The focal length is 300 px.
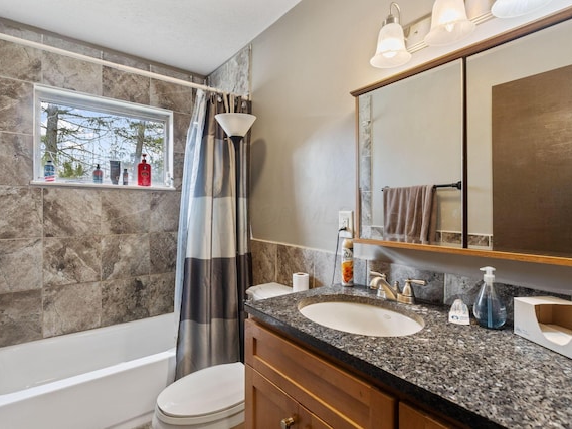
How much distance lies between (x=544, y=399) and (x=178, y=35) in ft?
8.32

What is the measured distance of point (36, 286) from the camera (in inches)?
79.2

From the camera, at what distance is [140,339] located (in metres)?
2.36

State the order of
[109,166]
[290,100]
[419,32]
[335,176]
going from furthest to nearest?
[109,166] > [290,100] > [335,176] > [419,32]

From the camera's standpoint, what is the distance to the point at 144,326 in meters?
2.38

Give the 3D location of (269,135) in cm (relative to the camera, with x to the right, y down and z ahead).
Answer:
(-11, -53, 201)

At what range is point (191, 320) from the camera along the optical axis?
1864 millimetres

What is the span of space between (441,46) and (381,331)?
3.52ft

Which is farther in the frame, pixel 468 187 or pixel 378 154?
pixel 378 154

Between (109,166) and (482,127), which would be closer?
(482,127)

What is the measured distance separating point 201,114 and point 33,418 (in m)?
1.78

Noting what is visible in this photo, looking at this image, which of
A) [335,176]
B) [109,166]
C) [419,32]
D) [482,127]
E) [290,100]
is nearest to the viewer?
[482,127]

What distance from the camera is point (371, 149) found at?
4.34 ft

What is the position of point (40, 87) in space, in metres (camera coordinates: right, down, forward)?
(-1.64, -0.85, 2.02)

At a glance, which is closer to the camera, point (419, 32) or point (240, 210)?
point (419, 32)

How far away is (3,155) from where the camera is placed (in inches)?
74.9

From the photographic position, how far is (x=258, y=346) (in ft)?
3.40

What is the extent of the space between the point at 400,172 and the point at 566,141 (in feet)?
1.68

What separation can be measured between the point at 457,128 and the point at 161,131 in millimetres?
2332

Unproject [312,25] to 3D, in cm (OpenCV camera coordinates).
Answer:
(15, -106, 169)

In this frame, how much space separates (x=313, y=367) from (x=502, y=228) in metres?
0.70

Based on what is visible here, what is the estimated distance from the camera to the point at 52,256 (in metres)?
2.06

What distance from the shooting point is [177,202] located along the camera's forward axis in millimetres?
2589
